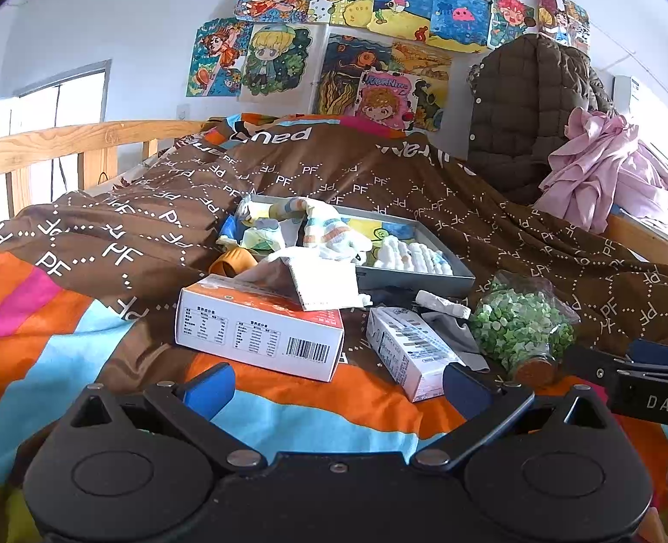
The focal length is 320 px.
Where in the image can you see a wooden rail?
(77, 140)

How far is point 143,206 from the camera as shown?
33.9 cm

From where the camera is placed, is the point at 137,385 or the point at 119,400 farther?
the point at 137,385

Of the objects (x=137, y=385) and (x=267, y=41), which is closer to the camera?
(x=137, y=385)

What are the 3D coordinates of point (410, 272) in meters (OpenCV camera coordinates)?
(0.100, 0.001, 0.410)

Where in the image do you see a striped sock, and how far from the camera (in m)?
[331,232], 0.449 m

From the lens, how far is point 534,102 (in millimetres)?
741

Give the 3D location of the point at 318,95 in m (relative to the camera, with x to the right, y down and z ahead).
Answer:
(-0.065, -0.707, 1.153)

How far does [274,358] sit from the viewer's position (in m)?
0.231

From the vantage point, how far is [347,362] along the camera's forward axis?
27.8 centimetres

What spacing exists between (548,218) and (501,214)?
0.372 ft

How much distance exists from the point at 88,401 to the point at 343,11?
1446 mm

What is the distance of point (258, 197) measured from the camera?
58.4cm

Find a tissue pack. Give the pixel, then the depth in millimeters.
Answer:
(323, 284), 268 millimeters

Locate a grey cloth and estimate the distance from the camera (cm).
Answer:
[454, 331], 33.4 cm

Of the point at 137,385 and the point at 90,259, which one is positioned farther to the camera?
the point at 90,259

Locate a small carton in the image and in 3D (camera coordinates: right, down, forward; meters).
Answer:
[404,351], at (0.064, 0.071, 0.279)

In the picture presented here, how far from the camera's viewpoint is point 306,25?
1.025 metres

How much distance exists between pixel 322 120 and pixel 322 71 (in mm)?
442

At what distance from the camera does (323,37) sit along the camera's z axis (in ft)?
3.447

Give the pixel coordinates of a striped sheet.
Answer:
(57, 340)

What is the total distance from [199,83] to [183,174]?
0.901 meters

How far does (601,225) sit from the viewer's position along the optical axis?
518 mm
